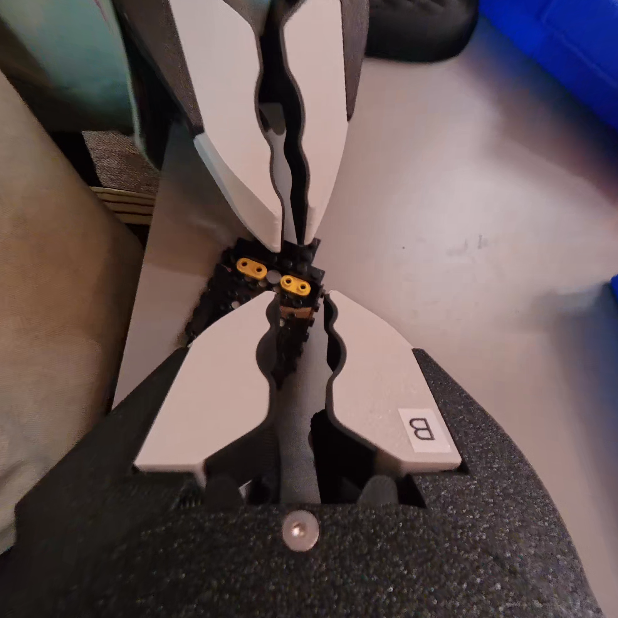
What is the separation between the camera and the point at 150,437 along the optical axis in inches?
2.63

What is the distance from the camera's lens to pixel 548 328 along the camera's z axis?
177mm

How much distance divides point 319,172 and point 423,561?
134 mm

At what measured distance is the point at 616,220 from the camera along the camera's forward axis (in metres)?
0.206

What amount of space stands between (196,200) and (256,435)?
0.145m

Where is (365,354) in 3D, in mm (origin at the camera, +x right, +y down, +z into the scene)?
(17, 14, 92)

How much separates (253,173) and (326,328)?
0.224 feet

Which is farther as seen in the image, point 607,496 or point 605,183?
point 605,183

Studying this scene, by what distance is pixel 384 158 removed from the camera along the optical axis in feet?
0.644

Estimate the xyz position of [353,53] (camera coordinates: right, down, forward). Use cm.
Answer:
(1.8, -10.4, 13.0)

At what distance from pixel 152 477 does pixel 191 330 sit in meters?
0.092

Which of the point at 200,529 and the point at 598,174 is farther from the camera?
the point at 598,174

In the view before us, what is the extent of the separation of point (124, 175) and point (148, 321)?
103.5 centimetres

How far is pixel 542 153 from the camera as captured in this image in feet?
0.702

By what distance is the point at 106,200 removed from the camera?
1.003 feet

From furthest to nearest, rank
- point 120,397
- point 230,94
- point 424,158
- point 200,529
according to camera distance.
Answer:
point 424,158
point 120,397
point 230,94
point 200,529

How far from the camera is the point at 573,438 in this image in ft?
0.528

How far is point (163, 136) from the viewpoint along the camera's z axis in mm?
181

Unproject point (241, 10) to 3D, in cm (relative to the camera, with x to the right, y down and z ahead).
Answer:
(-2.7, -12.0, 12.8)

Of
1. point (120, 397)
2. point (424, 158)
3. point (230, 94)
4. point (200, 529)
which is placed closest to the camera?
point (200, 529)

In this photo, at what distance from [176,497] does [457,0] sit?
0.313 meters

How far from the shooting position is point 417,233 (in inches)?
7.25

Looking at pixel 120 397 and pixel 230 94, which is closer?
pixel 230 94
